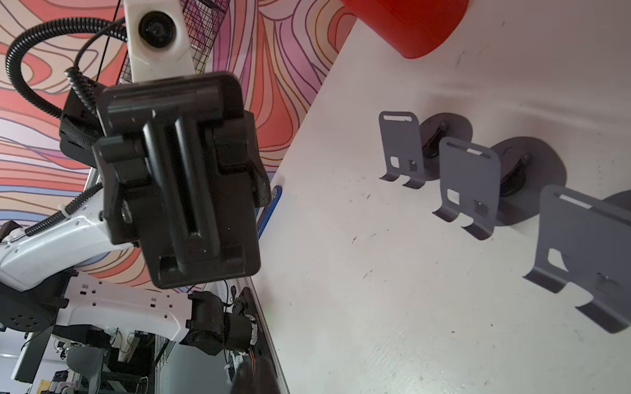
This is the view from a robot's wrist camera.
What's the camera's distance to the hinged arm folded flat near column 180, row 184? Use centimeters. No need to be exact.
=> 14 centimeters from the camera.
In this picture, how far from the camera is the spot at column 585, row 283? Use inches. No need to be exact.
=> Close to 10 inches.
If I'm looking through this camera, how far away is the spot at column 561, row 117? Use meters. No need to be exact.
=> Somewhere near 0.34 meters.
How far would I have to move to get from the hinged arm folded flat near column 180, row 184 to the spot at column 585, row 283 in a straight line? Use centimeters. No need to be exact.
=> Best guess: 28 centimeters.
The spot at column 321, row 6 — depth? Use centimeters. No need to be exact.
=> It's about 70 centimeters away.
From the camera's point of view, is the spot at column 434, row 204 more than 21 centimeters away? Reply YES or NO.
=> YES.
